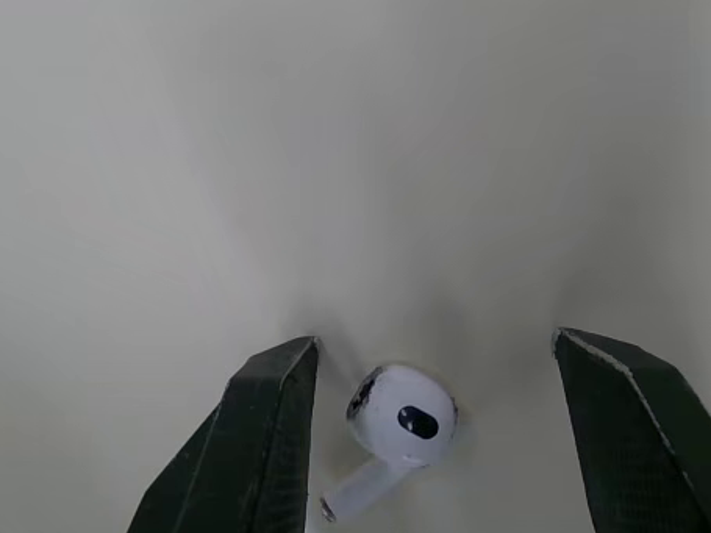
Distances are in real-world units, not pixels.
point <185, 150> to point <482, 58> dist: 51 mm
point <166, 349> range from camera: 113 mm
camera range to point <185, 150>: 106 mm
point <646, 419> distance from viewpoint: 67 mm
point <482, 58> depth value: 96 mm
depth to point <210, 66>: 102 mm
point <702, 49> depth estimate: 93 mm
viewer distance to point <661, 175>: 98 mm
